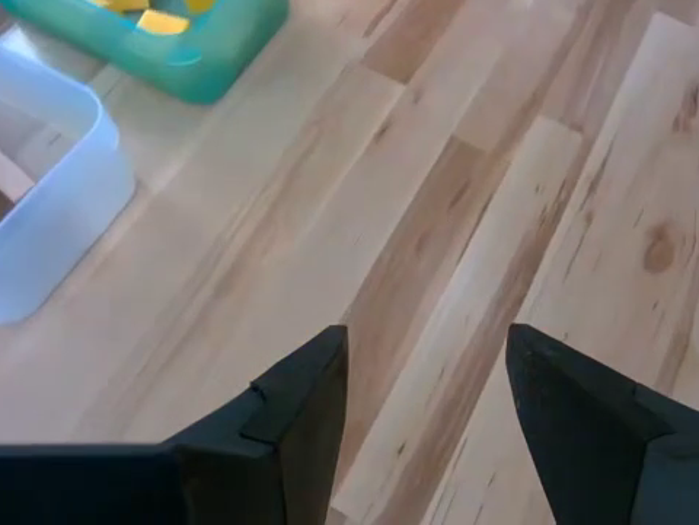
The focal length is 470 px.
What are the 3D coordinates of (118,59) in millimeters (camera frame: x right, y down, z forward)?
(-143, -126, 306)

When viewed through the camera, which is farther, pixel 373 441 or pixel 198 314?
pixel 198 314

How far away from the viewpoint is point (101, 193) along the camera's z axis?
0.859 feet

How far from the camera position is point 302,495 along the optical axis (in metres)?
0.070

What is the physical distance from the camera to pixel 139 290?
269mm

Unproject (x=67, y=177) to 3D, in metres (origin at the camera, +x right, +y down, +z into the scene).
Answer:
(-0.132, -0.040, 0.233)

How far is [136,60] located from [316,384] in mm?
285

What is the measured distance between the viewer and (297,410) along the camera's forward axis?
68mm

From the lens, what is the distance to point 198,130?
12.00 inches

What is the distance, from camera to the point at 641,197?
29.1cm

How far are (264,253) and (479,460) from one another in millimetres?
163

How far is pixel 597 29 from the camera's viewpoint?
34.0cm

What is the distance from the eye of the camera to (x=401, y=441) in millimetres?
242

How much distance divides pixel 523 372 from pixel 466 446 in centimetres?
16.8

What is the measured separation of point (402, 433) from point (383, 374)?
3.2 centimetres

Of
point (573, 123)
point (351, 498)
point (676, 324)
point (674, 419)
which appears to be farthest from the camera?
point (573, 123)

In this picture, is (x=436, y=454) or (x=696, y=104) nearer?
(x=436, y=454)
